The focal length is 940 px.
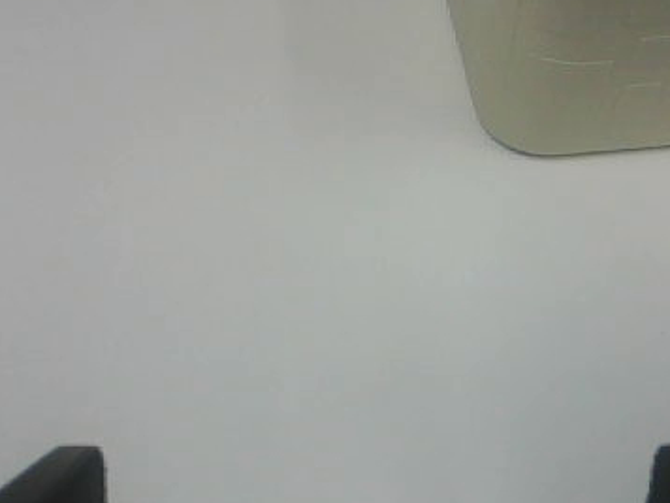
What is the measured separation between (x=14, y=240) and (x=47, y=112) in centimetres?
6.8

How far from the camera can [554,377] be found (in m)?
0.358

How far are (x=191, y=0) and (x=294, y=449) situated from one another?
0.236 metres

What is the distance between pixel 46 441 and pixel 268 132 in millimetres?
162

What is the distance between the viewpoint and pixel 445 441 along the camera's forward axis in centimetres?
34.4

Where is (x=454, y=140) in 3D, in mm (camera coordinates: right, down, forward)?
(54, -50, 421)

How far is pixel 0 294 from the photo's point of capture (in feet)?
1.235

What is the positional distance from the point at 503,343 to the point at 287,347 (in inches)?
3.33

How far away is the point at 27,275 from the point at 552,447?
0.704ft

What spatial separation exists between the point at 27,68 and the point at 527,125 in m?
0.228

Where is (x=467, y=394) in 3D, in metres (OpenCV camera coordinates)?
(0.050, 0.054, 0.354)

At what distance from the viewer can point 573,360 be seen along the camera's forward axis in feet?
1.188

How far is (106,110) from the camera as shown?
0.428 metres

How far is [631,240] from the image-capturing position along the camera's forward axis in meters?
0.393

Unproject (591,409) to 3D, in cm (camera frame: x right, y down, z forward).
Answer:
(9.7, 6.0, 35.1)

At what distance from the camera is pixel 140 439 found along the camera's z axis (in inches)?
13.56

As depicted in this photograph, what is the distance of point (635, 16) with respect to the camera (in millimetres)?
348

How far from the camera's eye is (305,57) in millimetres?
447
